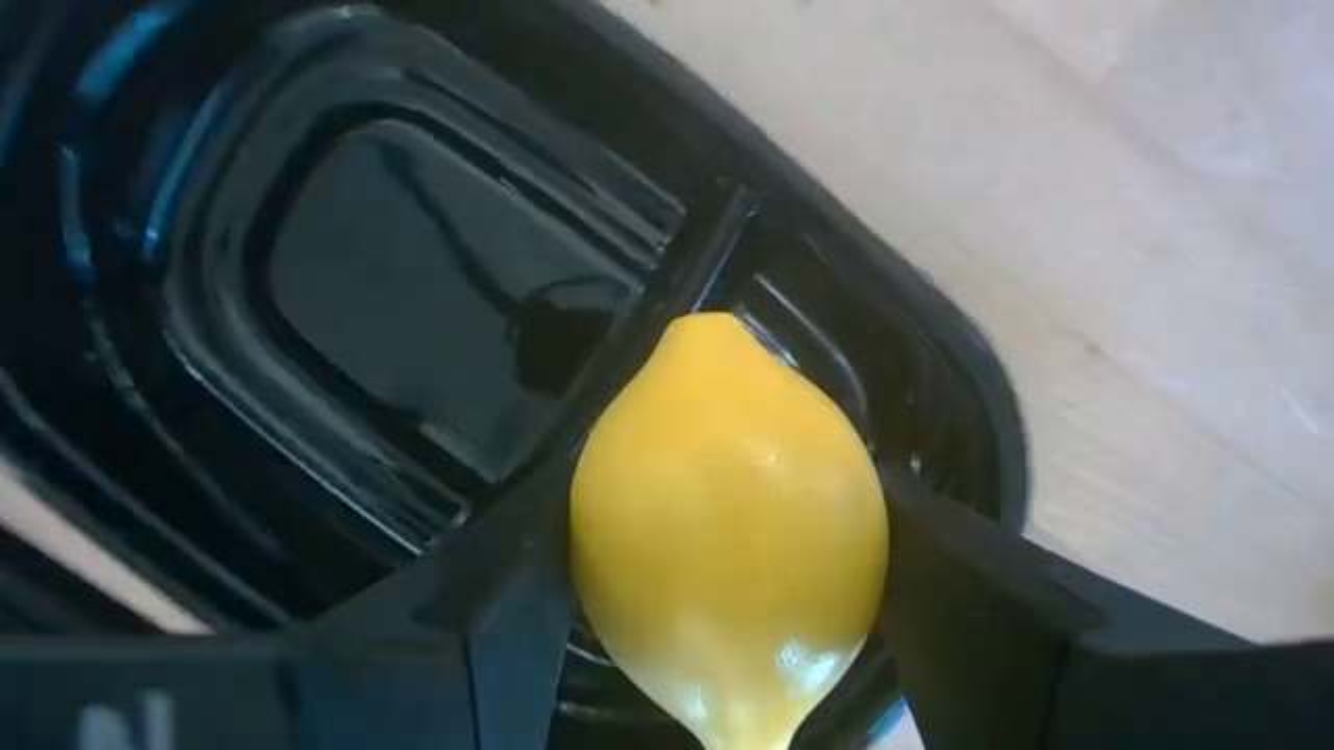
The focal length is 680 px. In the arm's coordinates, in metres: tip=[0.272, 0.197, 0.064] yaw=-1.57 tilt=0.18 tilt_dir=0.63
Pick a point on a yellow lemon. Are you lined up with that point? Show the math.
Yellow lemon: pixel (730, 528)
Spot straight below the gripper: (731, 490)
Offset right in the picture ≈ 0.000 m
Offset up in the picture ≈ 0.005 m, after correcting for the viewing angle (in raw pixels, the point is below the landing spot)
Picture right, in the arm's axes = (cos(yaw), sin(yaw)) = (cos(-1.57), sin(-1.57)) = (0.001, -1.000)
Picture up, in the arm's axes = (-sin(yaw), cos(yaw)) = (1.000, 0.001)
Move = offset right × picture right + offset up × picture up = 0.000 × (0.001, -1.000) + 0.005 × (1.000, 0.001) = (0.005, 0.000) m
Target = tip + move = (0.272, 0.197) + (0.005, 0.000) = (0.277, 0.197) m
Distance to move = √(0.005² + 0.000²) = 0.005 m
Lined up (within 0.02 m)? 0.005 < 0.02, so yes
